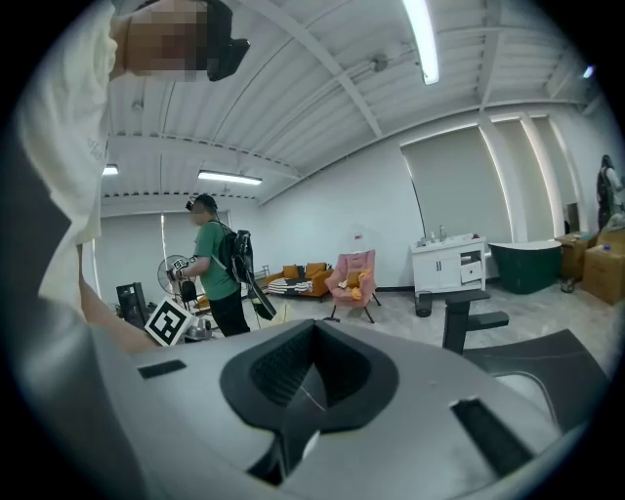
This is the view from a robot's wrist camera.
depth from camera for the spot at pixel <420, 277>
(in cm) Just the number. 175
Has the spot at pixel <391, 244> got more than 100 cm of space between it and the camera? Yes
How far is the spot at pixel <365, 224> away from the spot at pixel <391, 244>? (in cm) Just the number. 61
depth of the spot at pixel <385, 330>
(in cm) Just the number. 147
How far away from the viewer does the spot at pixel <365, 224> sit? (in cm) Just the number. 269
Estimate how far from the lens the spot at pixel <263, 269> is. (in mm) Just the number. 4455
